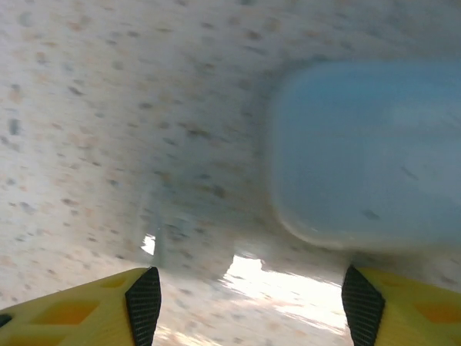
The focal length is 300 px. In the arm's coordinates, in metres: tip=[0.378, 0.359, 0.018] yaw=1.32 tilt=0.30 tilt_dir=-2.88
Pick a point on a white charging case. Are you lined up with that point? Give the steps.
White charging case: at (385, 153)
Spot straight below the gripper: (253, 275)
Offset right in the image ≈ 0.037 m
Offset up in the image ≈ 0.040 m
Image right, in the arm's axes = (cos(yaw), sin(yaw)) = (cos(1.32), sin(1.32)) = (0.248, 0.969)
Image up, in the arm's axes = (-sin(yaw), cos(yaw)) = (-0.969, 0.248)
Move = offset right × image right + offset up × image up = 0.037 × (0.248, 0.969) + 0.040 × (-0.969, 0.248) = (-0.030, 0.046) m
New position = tip + move = (0.378, 0.359) + (-0.030, 0.046) = (0.348, 0.405) m
Distance to move = √((-0.030)² + 0.046²) = 0.055 m
Lined up (within 0.02 m)? 0.055 ≥ 0.02, so no
